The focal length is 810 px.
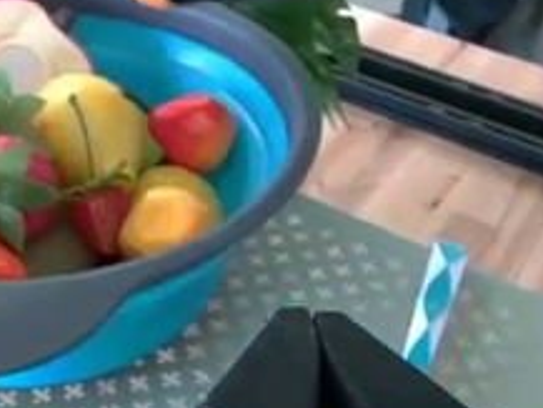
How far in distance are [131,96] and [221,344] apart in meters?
0.116

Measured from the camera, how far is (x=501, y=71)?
796 mm

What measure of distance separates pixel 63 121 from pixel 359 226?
0.143 m

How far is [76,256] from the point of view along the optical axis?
0.261m

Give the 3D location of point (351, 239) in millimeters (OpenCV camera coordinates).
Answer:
(34, 15, 355)

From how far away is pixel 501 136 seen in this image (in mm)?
686

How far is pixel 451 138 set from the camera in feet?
2.304

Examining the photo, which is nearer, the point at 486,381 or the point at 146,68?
the point at 486,381

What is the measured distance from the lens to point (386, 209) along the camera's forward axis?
62.2 centimetres

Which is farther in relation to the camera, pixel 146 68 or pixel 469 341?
pixel 146 68

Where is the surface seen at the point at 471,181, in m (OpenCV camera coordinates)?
(0.160, -0.018, 0.662)

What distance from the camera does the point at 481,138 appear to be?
0.691 m

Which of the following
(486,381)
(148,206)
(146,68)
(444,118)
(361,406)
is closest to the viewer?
(361,406)

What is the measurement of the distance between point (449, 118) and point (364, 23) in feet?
0.672

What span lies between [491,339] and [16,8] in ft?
0.755

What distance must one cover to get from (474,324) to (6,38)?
21.8 cm

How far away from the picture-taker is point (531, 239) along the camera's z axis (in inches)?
23.99

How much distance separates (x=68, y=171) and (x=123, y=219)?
2.8cm

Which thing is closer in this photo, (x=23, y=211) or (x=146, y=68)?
(x=23, y=211)

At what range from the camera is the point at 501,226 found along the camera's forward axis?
617 mm

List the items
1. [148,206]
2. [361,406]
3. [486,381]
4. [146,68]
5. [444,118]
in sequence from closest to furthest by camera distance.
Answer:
[361,406] → [148,206] → [486,381] → [146,68] → [444,118]

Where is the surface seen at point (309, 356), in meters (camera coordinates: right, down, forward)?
(0.004, 0.017, 0.090)

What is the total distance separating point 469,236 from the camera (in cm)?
60.6
